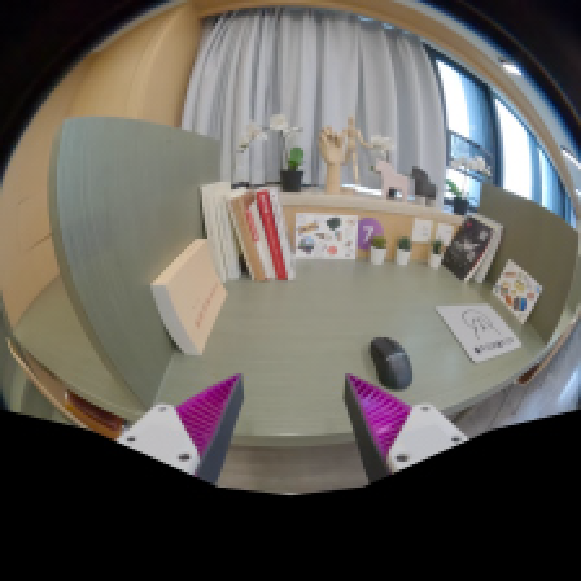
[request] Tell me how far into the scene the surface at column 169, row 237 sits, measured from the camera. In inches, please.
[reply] approximately 13.8 in
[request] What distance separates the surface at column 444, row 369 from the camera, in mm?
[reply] approximately 327 mm
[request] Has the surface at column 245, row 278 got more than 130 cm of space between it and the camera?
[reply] no
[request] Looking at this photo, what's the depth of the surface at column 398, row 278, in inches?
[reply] approximately 24.9 in
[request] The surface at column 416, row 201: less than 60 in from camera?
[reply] yes
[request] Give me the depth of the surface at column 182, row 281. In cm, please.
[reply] approximately 35.3 cm
